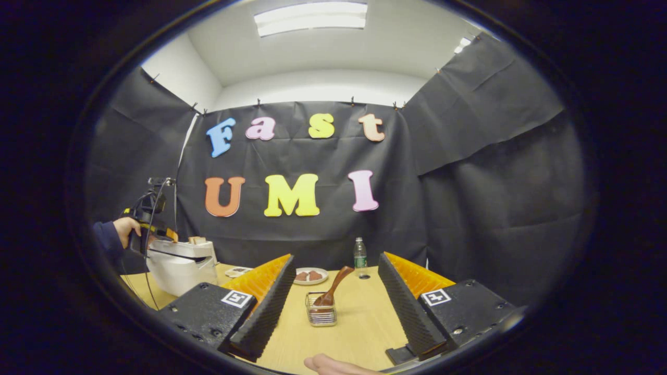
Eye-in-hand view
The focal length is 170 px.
| point 270,158 camera range | 105.3 centimeters |
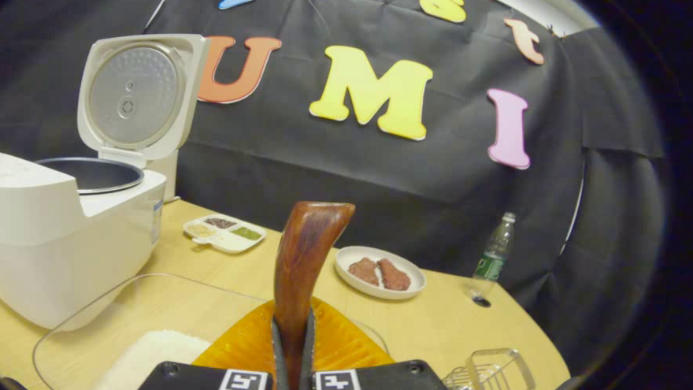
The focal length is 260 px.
| point 332,104 camera range | 69.1 centimeters |
